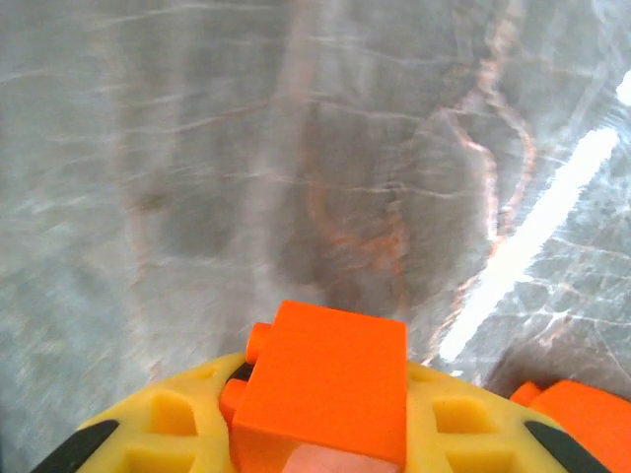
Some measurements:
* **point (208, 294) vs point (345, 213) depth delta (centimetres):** 2.1
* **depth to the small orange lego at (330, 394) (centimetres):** 6.7
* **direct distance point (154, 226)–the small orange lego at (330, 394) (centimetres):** 7.1
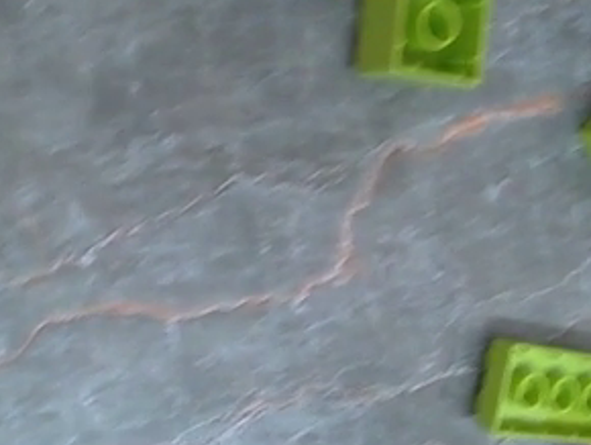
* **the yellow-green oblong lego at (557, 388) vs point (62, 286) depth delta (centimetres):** 8.1
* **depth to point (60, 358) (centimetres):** 20.9
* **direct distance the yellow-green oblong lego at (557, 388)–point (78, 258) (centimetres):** 17.6
